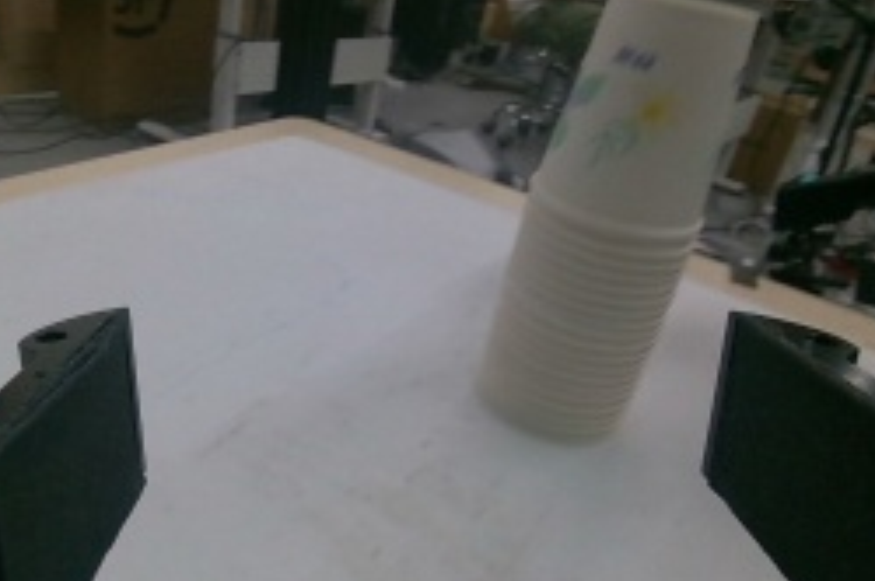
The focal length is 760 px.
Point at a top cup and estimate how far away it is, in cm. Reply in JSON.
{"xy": [628, 166], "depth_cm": 28.2}
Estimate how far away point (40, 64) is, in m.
2.652
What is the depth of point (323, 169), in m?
0.607
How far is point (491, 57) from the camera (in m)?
3.884
